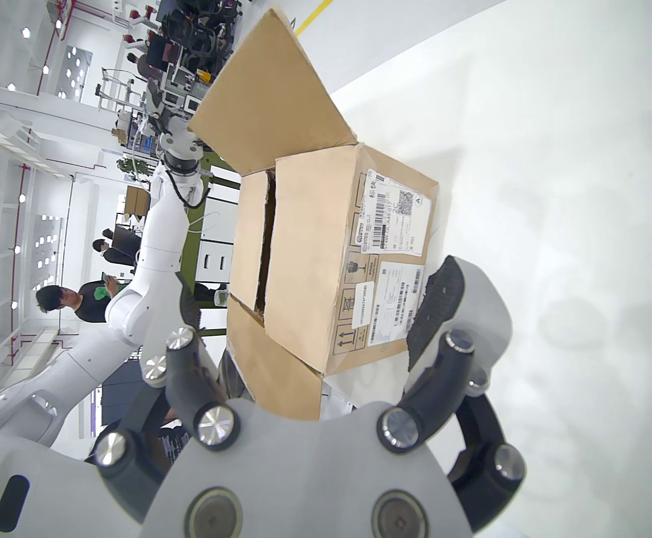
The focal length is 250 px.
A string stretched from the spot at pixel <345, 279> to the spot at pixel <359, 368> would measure 9.5 inches.
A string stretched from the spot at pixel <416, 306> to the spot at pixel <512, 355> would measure 4.6 inches.
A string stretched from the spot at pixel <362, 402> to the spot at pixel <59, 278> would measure 293.1 inches.
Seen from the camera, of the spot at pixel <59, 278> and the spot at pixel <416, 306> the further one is the spot at pixel <59, 278>.
